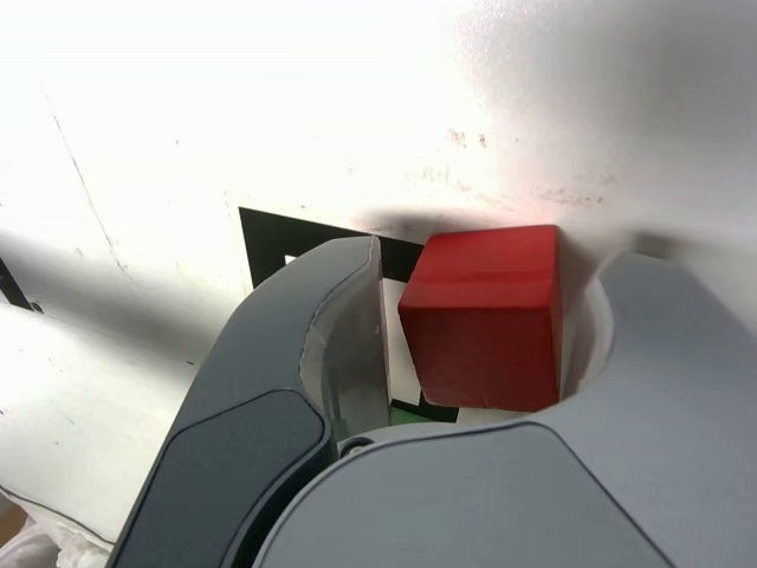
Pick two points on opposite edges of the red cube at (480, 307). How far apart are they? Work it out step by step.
Actual span ≈ 5.4 cm
Opposite edges: (480, 231), (480, 407)
Span in the image = 407 − 231 = 176 px
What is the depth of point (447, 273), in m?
0.129
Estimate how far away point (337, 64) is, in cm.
13.3
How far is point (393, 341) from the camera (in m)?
0.195
